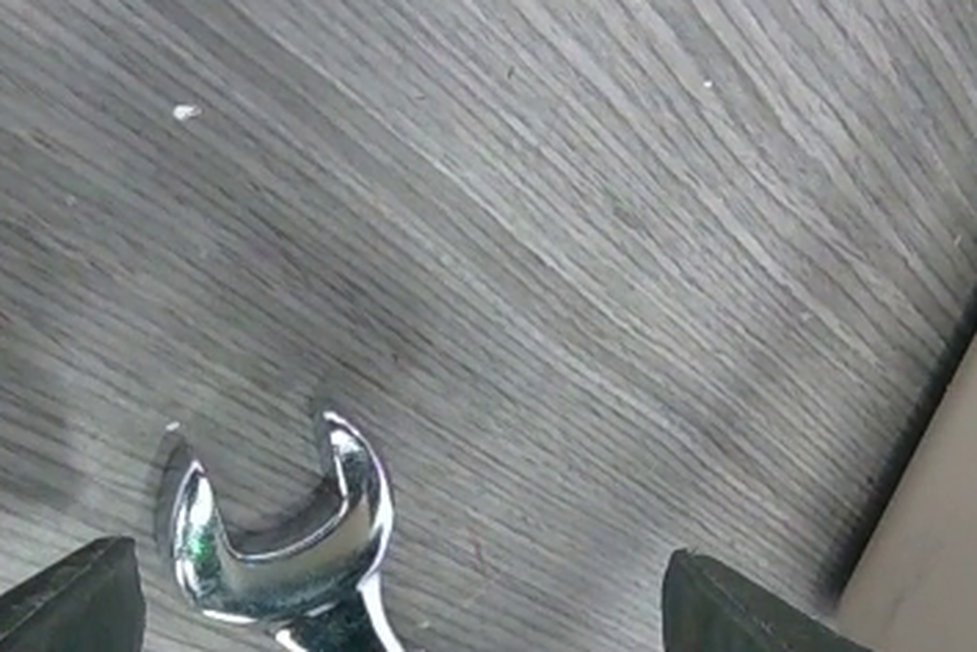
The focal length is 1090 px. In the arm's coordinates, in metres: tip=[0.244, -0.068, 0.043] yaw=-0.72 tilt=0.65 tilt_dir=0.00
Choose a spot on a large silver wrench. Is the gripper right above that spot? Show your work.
Large silver wrench: pixel (299, 578)
Where the gripper would land: (302, 470)
Gap right in the picture ≈ -0.004 m
Gap up in the picture ≈ -0.017 m
Picture right, in the arm's axes = (cos(yaw), sin(yaw)) = (cos(-0.72), sin(-0.72)) = (0.752, -0.659)
Picture up, in the arm's axes = (-sin(yaw), cos(yaw)) = (0.659, 0.752)
Move = gap right · picture right + gap up · picture up = -0.004 · (0.752, -0.659) + (-0.017) · (0.659, 0.752) = (-0.014, -0.010) m
Goal = tip + move = (0.244, -0.068) + (-0.014, -0.010) = (0.230, -0.078) m
Length of the move = √((-0.014)² + (-0.010)²) = 0.017 m
Lined up (within 0.02 m)? 0.017 < 0.02, so yes
